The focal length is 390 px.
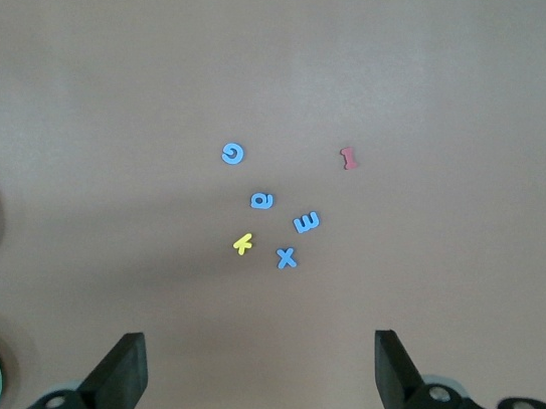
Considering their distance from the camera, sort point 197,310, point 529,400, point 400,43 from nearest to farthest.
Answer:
point 529,400 → point 400,43 → point 197,310

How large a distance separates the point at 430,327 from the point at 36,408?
2.100ft

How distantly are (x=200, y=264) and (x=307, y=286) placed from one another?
0.176 metres

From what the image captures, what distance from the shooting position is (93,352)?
26.40 inches

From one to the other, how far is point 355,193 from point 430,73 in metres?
0.210

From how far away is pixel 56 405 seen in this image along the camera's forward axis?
105 millimetres

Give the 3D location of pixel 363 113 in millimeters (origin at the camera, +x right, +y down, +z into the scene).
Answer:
(137, -138, 580)

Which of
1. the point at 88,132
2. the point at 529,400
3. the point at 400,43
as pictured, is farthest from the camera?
the point at 88,132

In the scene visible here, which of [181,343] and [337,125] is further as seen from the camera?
[181,343]

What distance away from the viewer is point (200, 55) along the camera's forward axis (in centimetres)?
57.6

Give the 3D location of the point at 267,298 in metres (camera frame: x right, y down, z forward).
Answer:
(-0.008, 0.154, 0.640)

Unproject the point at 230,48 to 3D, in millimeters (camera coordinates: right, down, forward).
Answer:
(-62, -231, 572)

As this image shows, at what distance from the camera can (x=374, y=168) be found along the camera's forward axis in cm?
59.4

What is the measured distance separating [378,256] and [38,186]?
0.551m

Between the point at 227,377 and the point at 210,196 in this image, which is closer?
the point at 210,196

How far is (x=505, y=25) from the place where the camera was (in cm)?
54.8

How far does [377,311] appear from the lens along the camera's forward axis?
63.5 cm

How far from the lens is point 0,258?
2.127 ft

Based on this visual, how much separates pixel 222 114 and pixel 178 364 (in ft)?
1.389

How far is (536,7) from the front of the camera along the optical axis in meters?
0.541

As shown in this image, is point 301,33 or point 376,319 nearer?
point 301,33

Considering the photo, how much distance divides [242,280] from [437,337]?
0.337m

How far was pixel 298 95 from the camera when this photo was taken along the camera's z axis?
0.580 meters
